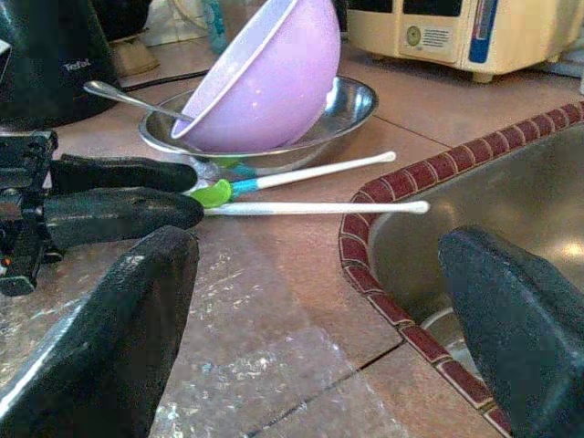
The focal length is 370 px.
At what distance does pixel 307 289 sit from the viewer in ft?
0.541

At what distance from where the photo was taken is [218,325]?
0.153 m

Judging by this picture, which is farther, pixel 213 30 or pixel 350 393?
pixel 213 30

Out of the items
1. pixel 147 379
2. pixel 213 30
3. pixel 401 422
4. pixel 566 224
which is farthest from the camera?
pixel 213 30

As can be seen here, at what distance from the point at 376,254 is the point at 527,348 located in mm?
145

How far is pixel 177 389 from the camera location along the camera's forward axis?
13.0 centimetres

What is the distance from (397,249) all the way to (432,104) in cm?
16.9

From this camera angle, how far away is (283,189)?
9.48 inches

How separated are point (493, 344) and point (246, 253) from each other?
131mm

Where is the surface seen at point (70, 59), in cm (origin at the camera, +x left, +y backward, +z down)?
(22.3, -36.4, -15.4)

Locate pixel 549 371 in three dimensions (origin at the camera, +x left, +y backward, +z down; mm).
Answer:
(-43, -62, 27)

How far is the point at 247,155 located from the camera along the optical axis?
21.3 centimetres

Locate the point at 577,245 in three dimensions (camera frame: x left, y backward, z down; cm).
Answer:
(-26.5, -34.3, 3.0)

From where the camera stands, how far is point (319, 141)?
0.220 metres

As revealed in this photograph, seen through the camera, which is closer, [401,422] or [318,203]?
[401,422]

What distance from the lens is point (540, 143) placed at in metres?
0.293

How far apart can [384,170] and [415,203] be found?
0.102 ft

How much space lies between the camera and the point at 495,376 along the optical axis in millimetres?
77

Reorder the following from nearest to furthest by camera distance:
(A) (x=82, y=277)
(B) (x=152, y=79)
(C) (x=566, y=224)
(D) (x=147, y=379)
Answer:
(D) (x=147, y=379) → (A) (x=82, y=277) → (C) (x=566, y=224) → (B) (x=152, y=79)

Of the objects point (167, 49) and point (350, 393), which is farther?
point (167, 49)

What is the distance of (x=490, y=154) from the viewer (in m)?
0.268

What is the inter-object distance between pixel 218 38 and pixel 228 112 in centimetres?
47.5

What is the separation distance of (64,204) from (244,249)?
3.37 inches
